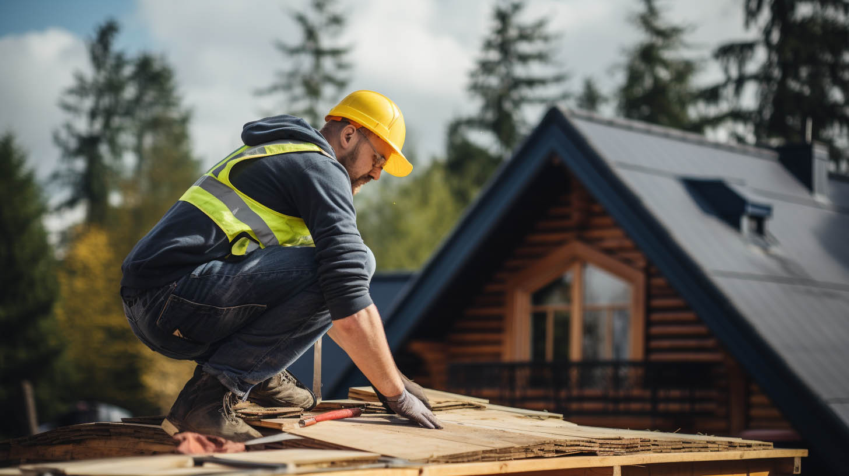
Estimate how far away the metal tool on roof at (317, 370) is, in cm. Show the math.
Edge pixels: (317, 339), (316, 404)
Physical size parallel to the image plane ≈ 31.3 cm
Size in pixels = √((317 − 316)² + (404 − 339)²) = 65 px
Focal length ≈ 960 px
Depth = focal length × physical size ÷ size in pixels = 960 × 31.3 ÷ 65 = 462.3 cm
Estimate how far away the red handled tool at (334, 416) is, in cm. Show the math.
Edge pixels: (298, 422), (362, 410)
Physical size parallel to the image plane ≈ 28.0 cm
Size in pixels = √((362 − 298)² + (422 − 410)²) = 65 px
Depth = focal length × physical size ÷ size in pixels = 960 × 28.0 ÷ 65 = 413.5 cm
